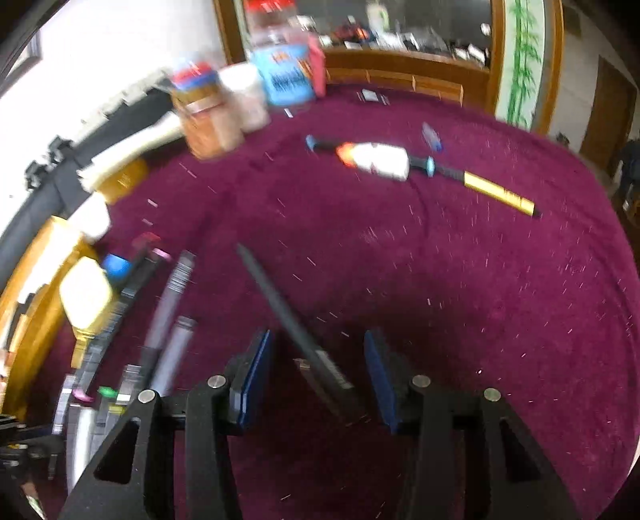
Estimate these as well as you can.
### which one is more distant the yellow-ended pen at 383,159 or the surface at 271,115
surface at 271,115

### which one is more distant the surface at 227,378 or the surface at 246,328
surface at 246,328

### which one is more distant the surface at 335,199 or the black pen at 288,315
surface at 335,199

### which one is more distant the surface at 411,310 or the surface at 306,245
surface at 306,245

